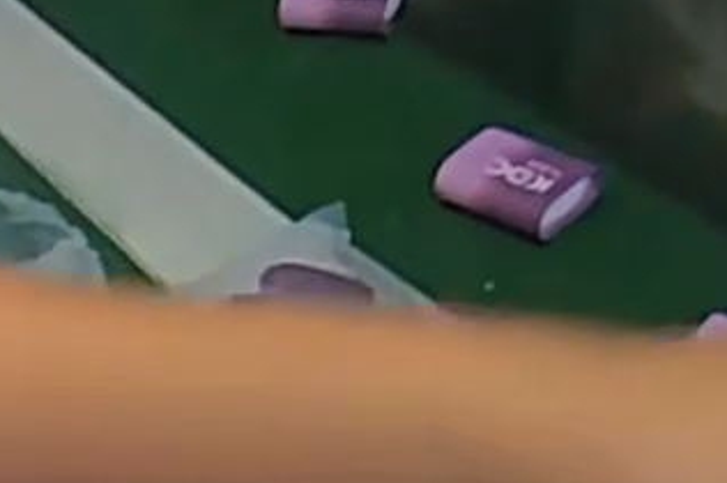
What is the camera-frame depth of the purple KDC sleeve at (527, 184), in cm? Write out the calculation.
Edges: (447, 155), (587, 211)
True size across the line of sight ≈ 4.9 cm
Apparent size = sqrt((587 - 447)^2 + (211 - 155)^2) = 151 px
Focal length ≈ 1660 px
Distance from the camera = focal length * true size / apparent size = 1660 * 4.9 / 151 = 53.9 cm
